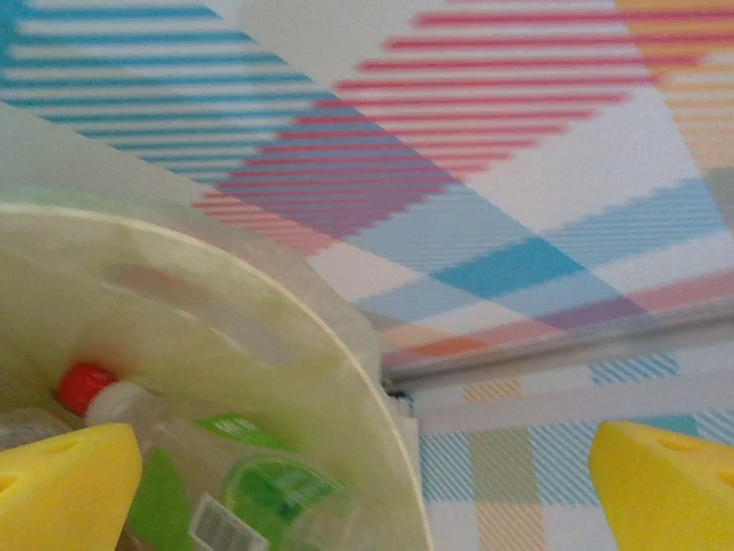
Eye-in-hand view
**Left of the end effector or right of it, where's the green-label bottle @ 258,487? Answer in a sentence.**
I'd say left.

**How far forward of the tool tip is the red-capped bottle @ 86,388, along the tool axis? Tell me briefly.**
11.9 cm ahead.

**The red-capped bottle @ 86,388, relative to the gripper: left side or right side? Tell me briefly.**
From what I can see, left.

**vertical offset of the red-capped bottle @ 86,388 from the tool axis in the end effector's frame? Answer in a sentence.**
It's 8.4 cm down in the gripper's frame.

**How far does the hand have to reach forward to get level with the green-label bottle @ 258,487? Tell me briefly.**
Something like 5.4 cm.

